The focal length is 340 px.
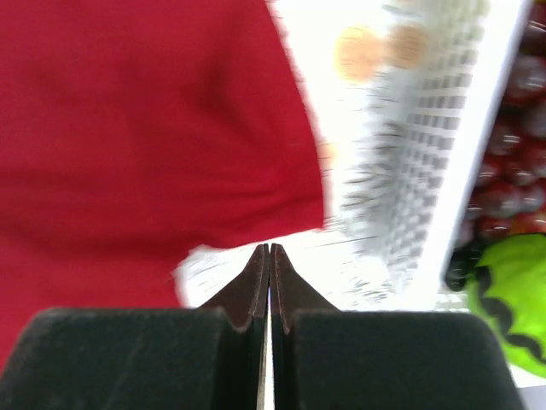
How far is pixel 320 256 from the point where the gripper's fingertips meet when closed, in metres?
0.129

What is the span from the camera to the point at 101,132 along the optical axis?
19.9 cm

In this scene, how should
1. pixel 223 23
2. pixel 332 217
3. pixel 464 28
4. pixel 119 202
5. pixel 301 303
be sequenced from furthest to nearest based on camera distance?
pixel 332 217 → pixel 119 202 → pixel 223 23 → pixel 464 28 → pixel 301 303

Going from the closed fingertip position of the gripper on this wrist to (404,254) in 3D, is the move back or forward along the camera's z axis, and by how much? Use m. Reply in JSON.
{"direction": "forward", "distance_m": 0.055}

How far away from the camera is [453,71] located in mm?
173

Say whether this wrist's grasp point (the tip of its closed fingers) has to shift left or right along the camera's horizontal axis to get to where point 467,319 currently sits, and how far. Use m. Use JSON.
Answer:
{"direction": "right", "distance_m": 0.021}

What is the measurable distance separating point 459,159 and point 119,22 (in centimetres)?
18.9

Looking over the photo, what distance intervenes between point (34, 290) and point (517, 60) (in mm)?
308

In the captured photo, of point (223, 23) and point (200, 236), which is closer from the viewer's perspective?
point (223, 23)

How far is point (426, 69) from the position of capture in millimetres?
209

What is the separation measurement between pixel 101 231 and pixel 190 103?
102 mm

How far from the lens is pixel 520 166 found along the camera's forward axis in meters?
0.172

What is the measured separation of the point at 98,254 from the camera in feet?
0.738

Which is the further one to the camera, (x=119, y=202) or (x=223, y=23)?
(x=119, y=202)

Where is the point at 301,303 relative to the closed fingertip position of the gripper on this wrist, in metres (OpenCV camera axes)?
(0.008, 0.004, -0.067)

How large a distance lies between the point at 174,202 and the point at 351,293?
0.549 ft

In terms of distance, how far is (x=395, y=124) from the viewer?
0.813 feet

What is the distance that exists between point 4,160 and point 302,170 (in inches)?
7.25

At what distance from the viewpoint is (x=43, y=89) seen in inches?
7.21

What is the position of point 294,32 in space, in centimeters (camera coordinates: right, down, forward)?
(1.4, -11.2, 21.1)

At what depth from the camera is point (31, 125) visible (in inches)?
7.46

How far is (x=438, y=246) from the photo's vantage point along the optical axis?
0.160 meters

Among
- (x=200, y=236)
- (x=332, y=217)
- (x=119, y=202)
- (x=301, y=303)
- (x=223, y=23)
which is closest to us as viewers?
(x=301, y=303)

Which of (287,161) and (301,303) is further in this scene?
(287,161)

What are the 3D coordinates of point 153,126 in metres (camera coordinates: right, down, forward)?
(-0.074, -0.051, 0.207)

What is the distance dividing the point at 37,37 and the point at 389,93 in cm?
21.8

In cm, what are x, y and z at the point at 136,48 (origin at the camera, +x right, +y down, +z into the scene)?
(-7.8, -9.1, 18.9)
